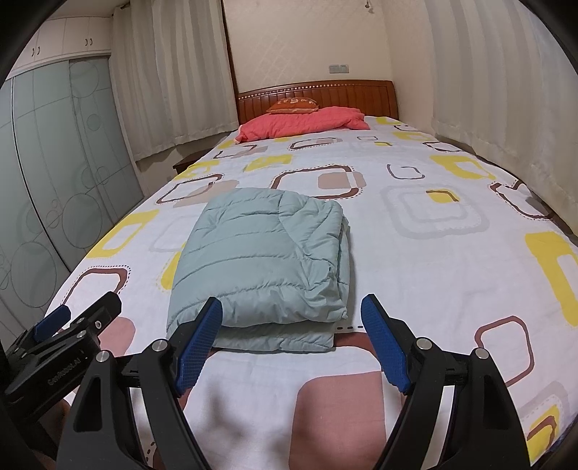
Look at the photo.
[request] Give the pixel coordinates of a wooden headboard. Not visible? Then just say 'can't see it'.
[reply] 358,96
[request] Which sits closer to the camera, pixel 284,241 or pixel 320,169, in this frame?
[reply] Pixel 284,241
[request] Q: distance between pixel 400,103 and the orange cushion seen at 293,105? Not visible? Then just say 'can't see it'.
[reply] 885 mm
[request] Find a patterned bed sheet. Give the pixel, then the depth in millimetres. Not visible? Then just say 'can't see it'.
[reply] 434,275, 274 mm
